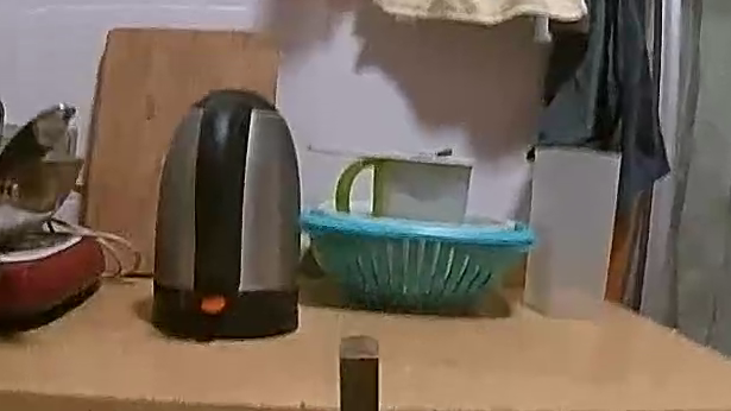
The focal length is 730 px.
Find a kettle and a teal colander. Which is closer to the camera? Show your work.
Kettle: pixel (231, 213), depth ~ 64.9 cm
Teal colander: pixel (421, 260), depth ~ 81.9 cm
Depths: 64.9 < 81.9
Closer: kettle
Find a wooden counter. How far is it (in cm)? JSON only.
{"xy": [243, 391], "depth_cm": 54.2}
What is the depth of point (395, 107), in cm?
106.0
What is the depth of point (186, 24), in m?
1.000
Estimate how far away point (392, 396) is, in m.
0.558
